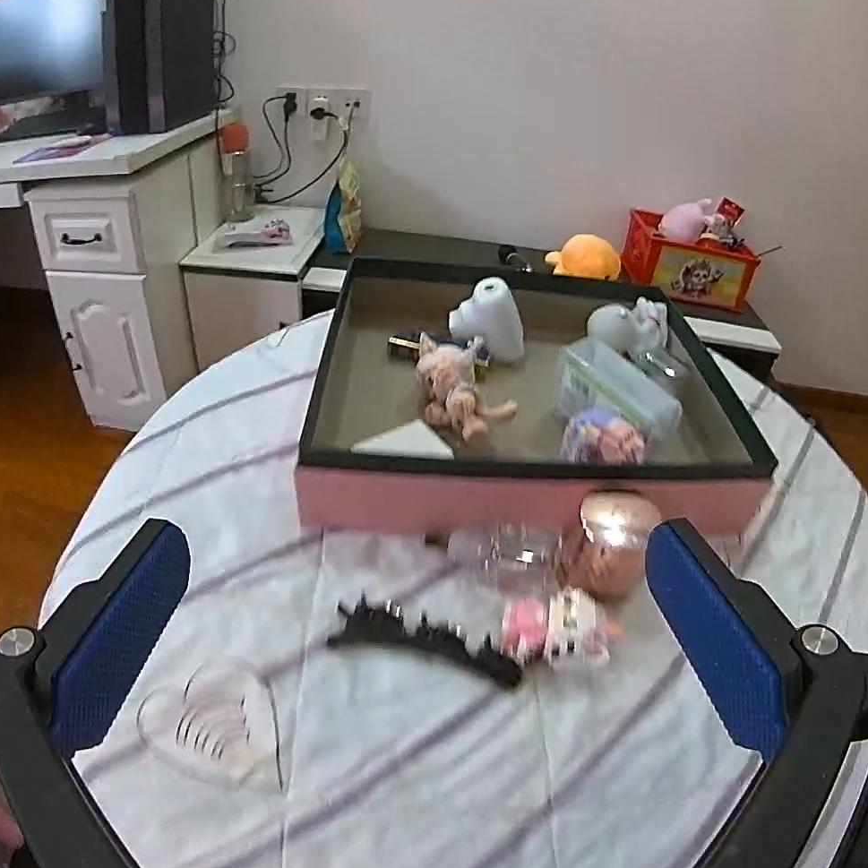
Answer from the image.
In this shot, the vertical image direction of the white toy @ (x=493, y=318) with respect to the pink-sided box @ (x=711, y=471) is up.
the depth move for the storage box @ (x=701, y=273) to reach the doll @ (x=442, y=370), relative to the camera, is closer
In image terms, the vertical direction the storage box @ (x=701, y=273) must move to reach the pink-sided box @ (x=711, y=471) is down.
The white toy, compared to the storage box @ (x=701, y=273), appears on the left side in the image.
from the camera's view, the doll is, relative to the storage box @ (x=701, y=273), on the left.
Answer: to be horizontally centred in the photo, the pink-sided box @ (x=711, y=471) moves left.
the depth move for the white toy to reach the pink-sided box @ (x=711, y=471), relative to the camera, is closer
